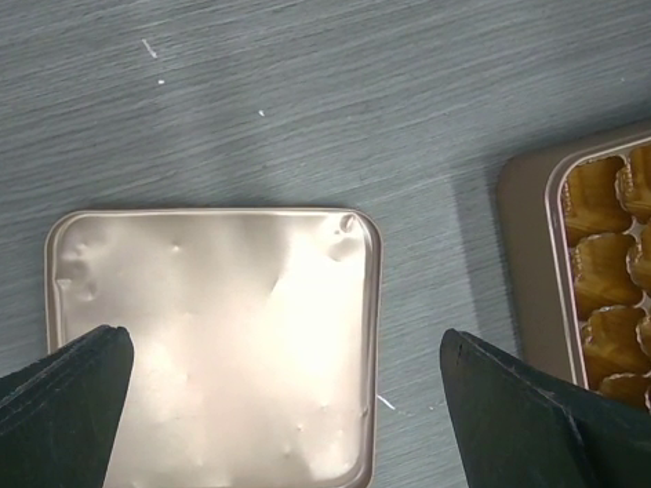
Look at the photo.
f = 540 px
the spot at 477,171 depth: 33 centimetres
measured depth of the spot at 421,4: 31 centimetres
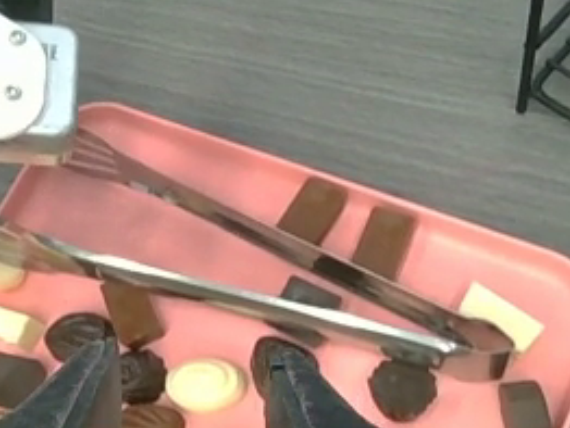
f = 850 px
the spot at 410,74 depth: 46 centimetres
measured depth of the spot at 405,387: 37 centimetres
